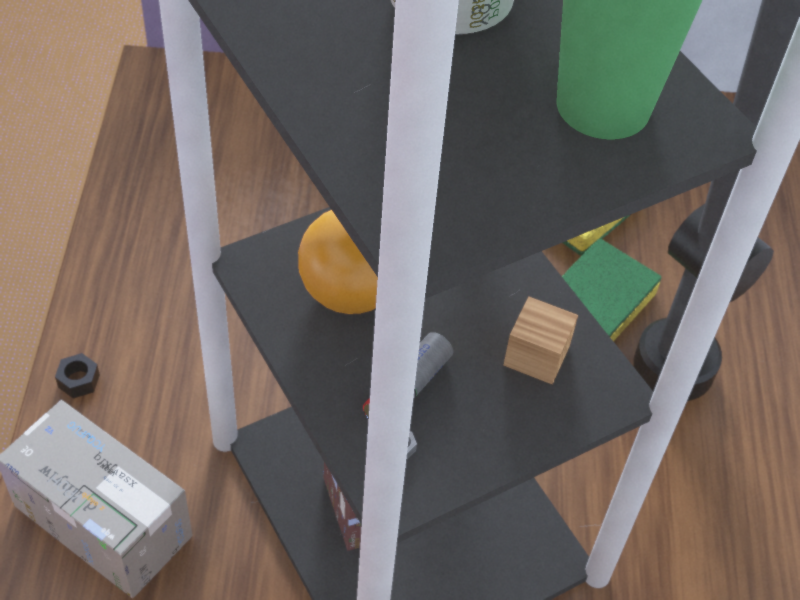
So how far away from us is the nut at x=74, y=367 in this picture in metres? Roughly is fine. 1.09 meters
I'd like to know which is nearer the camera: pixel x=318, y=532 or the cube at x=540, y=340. the cube at x=540, y=340
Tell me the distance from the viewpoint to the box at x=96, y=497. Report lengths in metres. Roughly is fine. 0.93 meters
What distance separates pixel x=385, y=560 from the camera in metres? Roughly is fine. 0.73 meters
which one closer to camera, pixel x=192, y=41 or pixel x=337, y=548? pixel x=192, y=41
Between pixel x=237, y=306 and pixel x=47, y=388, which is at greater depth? pixel x=47, y=388
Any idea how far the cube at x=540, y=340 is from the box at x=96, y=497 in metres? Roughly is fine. 0.37 meters
